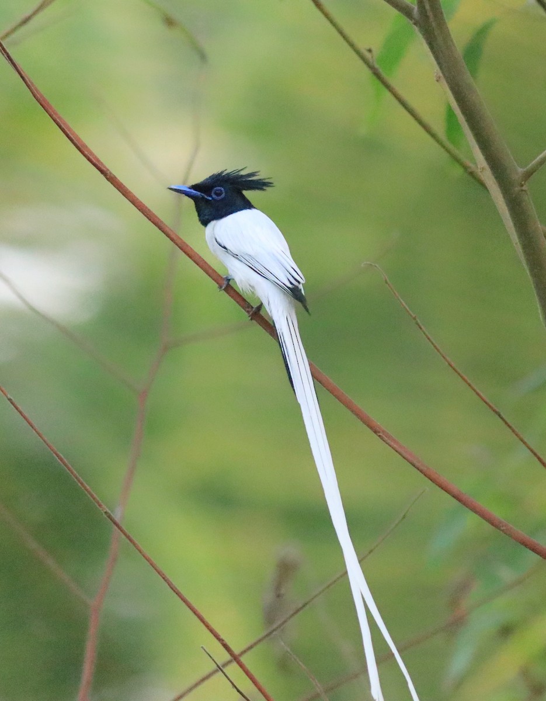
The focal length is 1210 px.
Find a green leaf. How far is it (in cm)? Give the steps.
Pixel: (472, 68)
Endpoints: (450, 141), (485, 21)
Apparent size = √((485 − 450)² + (141 − 21)²) = 125 px
Actual size ≈ 9.5 cm
Distance from the camera = focal length × actual size ÷ apparent size = 1210 × 9.5 ÷ 125 = 92.0 cm
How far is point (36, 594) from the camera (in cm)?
137.3
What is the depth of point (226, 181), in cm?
116.5
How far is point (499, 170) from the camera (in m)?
0.776
